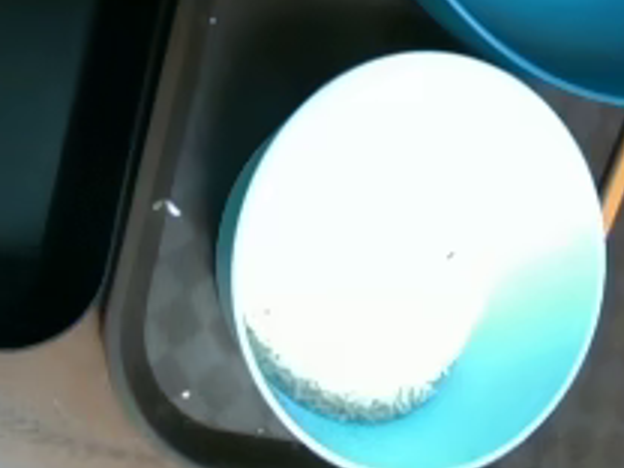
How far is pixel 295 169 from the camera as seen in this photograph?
0.950ft

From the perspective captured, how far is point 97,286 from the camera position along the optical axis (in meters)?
0.25

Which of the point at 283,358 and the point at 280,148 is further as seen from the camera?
the point at 283,358

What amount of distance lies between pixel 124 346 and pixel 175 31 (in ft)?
0.30

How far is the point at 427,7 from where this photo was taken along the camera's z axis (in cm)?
28.9

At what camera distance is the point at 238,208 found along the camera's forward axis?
264 mm

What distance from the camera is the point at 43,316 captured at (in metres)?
0.26

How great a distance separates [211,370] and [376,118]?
3.57 inches

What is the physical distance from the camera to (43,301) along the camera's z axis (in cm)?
26.7

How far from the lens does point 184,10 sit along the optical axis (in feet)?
0.91

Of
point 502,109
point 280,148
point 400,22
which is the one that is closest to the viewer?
point 280,148

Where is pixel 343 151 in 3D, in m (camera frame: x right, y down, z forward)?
(0.009, -0.025, 0.295)

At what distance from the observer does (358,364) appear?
0.31m

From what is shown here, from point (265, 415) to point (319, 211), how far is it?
66 mm

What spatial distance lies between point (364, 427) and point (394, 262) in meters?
0.05

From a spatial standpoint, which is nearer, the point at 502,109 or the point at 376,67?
the point at 376,67

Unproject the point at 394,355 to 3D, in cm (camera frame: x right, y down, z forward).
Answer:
(2.5, 3.8, 31.4)

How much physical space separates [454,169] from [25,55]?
0.13 m

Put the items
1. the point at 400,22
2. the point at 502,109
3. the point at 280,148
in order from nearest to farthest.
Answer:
the point at 280,148 → the point at 502,109 → the point at 400,22

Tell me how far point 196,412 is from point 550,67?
152 millimetres

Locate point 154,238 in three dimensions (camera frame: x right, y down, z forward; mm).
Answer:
(-47, 1, 284)

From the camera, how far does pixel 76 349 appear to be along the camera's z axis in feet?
0.91

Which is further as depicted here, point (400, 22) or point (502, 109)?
point (400, 22)
